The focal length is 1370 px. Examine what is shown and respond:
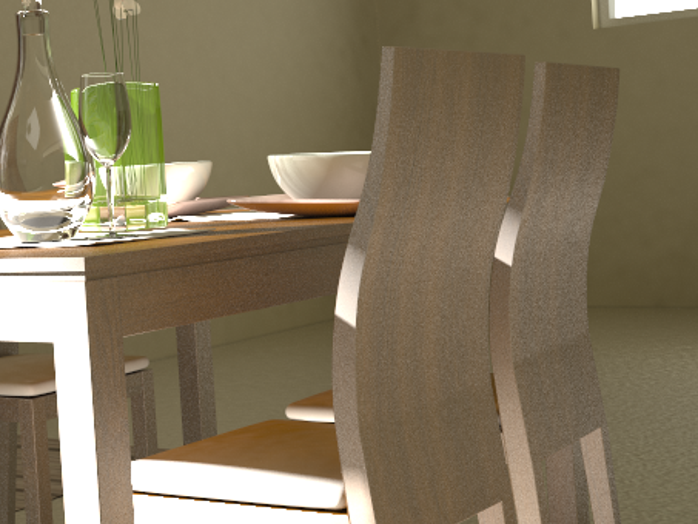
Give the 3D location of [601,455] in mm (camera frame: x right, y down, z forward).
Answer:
(441, 338, 2473)

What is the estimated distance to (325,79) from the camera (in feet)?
25.6

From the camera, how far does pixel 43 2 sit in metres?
5.90

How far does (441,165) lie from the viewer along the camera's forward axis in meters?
1.78

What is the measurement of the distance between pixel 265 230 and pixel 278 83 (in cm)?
551

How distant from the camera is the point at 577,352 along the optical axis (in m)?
2.43

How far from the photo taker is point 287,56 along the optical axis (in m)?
7.48

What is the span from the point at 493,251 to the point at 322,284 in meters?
0.25

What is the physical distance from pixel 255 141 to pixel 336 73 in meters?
0.93

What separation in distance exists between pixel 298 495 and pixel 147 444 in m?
1.40

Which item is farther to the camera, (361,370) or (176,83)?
(176,83)

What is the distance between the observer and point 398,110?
5.44ft

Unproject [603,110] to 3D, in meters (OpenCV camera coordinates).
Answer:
(0.43, -0.26, 2.37)

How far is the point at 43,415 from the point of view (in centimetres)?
281

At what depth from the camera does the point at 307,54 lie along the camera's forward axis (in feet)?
25.1

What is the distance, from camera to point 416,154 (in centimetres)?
172

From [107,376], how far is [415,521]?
45cm

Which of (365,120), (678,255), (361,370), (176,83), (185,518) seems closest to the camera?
(361,370)

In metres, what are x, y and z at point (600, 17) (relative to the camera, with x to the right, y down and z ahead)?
(1.39, -1.36, 7.65)

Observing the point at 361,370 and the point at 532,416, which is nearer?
the point at 361,370

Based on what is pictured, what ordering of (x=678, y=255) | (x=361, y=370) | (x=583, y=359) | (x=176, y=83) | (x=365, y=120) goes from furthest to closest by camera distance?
(x=365, y=120) > (x=678, y=255) > (x=176, y=83) > (x=583, y=359) > (x=361, y=370)

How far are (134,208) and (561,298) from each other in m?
0.74

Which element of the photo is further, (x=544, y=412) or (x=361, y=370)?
(x=544, y=412)
